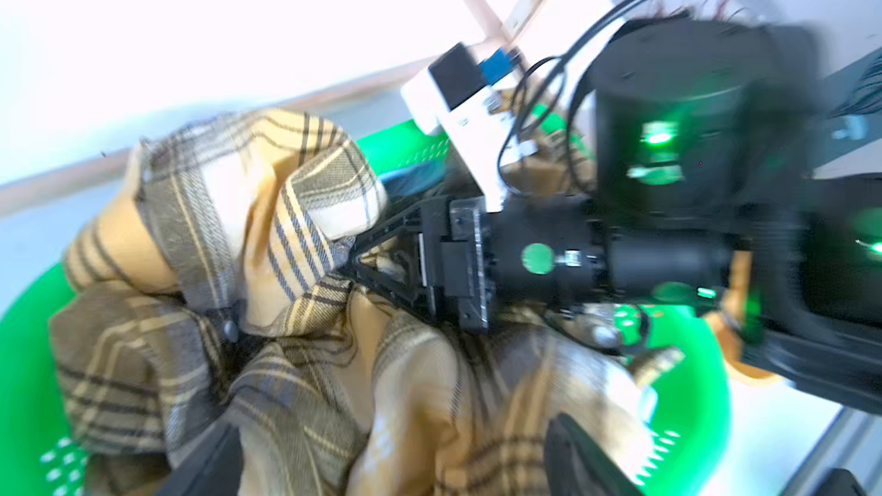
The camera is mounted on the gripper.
How far does the hand need to go straight ahead to be even with the green basket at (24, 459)?
Answer: 0.038m
Q: Based on the wrist camera image, which vertical direction must the end effector shift to point directly at the green basket?
Answer: down
Is the green basket to your left, gripper-wise? Yes or no?
Answer: yes
